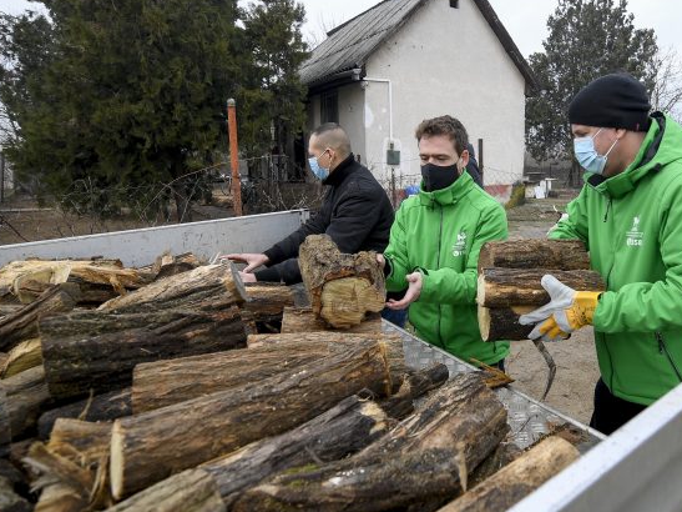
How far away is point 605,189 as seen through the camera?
209 centimetres

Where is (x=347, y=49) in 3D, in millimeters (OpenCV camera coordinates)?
(206, -6416, 16886)

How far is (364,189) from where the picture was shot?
334 centimetres

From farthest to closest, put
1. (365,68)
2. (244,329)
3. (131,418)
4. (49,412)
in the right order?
(365,68), (244,329), (49,412), (131,418)

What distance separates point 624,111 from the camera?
1966 mm

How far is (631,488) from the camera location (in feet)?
3.51

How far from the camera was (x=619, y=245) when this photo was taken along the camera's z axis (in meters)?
2.11

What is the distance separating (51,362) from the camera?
188 centimetres

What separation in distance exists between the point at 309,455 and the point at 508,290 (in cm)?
112

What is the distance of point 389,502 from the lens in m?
1.37

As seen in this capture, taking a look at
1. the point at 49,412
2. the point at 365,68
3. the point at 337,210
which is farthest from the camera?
the point at 365,68

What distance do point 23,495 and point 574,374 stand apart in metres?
4.42

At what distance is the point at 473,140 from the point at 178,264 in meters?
15.6

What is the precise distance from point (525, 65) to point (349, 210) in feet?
56.6

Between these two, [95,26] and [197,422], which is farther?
[95,26]

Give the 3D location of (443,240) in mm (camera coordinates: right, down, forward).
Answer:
(528, -80, 2765)

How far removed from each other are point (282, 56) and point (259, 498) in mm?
11928

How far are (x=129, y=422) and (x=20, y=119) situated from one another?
1164 cm

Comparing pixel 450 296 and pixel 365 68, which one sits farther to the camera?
pixel 365 68

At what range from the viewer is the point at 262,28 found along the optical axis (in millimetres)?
11672

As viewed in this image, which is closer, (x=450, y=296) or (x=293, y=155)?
(x=450, y=296)

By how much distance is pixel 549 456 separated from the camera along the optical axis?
4.92ft

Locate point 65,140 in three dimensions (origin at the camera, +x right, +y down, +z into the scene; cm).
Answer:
(-530, -222, 1063)
